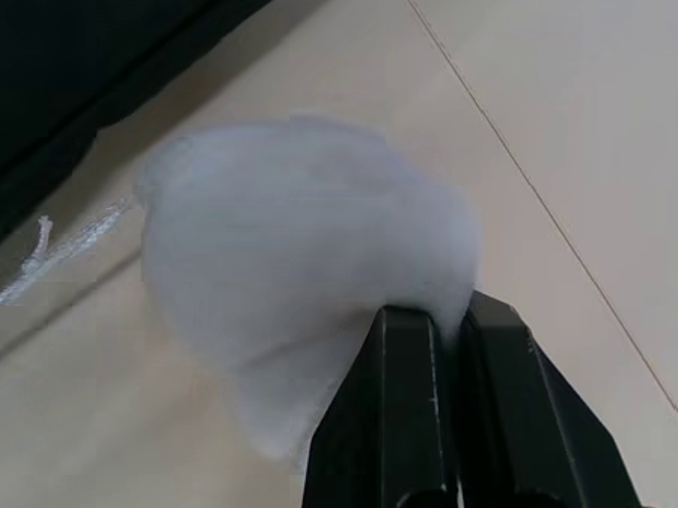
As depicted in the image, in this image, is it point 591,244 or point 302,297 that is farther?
point 591,244

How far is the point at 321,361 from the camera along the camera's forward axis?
98mm

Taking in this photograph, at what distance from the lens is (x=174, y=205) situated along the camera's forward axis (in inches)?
4.37

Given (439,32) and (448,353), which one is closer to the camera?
(448,353)

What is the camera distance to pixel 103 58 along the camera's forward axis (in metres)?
0.126

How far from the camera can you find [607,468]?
60 millimetres

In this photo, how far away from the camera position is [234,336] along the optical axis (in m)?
0.108

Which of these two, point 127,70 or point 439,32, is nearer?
point 127,70

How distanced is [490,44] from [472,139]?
4.1 centimetres

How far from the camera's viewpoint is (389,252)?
0.280 feet

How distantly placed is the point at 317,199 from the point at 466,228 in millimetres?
24

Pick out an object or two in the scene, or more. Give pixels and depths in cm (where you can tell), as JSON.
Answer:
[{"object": "thin white cord", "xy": [9, 294]}, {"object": "plush duck charm", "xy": [303, 266], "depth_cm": 9.5}]

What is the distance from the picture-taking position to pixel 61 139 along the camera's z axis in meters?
0.124

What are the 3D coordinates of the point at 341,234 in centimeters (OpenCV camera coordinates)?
(0.0, -0.3, 9.1)

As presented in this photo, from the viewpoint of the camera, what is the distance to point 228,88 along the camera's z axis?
0.140m

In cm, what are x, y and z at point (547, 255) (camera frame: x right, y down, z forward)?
(7.0, 0.1, 19.3)

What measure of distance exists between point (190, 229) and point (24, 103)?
1.72 inches
